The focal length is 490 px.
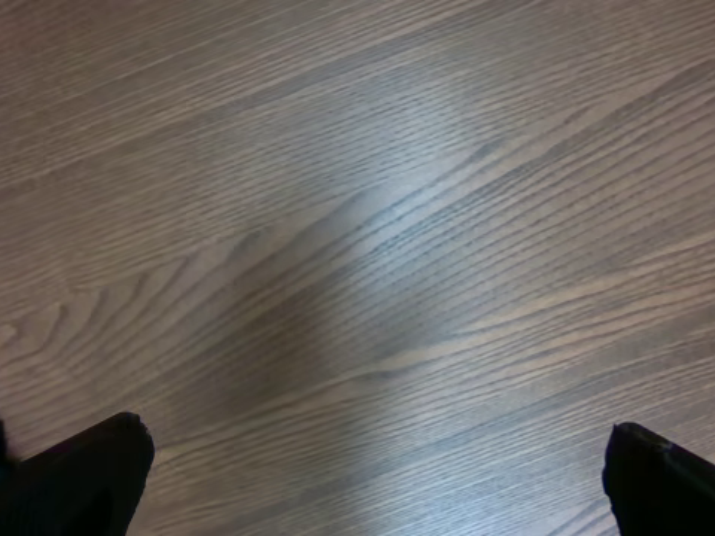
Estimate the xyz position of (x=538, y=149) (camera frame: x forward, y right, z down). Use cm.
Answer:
(34.8, 13.3, -8.7)

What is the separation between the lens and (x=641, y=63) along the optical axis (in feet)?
1.13

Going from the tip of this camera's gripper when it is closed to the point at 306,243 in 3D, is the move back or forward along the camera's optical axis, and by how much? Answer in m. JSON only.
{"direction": "forward", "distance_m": 0.257}

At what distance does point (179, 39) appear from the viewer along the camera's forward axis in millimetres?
345

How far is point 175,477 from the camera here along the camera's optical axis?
1.180 feet

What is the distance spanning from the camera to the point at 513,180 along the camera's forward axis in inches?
13.74

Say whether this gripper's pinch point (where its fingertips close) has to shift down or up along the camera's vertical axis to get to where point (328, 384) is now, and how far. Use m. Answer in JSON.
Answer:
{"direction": "down", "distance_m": 0.052}

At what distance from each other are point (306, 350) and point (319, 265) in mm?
63

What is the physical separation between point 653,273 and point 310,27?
309 mm

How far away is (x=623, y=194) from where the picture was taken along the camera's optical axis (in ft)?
1.15

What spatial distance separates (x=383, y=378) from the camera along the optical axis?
35.6 cm

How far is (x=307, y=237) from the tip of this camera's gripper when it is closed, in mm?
265

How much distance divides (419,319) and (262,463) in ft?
0.52

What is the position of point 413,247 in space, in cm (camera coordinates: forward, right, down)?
(35.2, 4.1, -1.5)

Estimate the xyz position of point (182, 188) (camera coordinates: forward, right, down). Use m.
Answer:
(0.350, -0.124, -0.057)

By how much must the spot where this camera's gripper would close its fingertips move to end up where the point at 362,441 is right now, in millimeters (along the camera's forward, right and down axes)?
(263, 1, 95)

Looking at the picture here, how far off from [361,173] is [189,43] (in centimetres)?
15.1

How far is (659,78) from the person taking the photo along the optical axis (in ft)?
1.13

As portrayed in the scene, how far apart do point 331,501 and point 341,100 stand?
0.966 ft

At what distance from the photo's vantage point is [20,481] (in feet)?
0.22

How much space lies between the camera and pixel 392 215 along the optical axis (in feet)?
1.15

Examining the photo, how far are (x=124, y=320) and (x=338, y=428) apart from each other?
0.17 m
